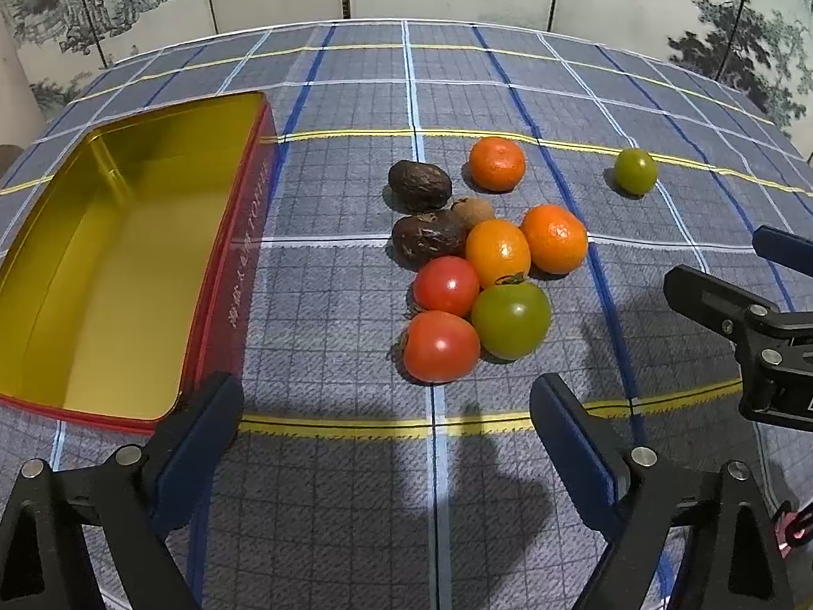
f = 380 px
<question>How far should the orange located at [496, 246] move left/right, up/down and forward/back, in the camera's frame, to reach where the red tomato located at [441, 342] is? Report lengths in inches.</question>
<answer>Left: 1.2 inches, down: 1.6 inches, back: 1.1 inches</answer>
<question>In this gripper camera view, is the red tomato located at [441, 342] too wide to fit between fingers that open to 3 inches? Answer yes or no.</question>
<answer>No</answer>
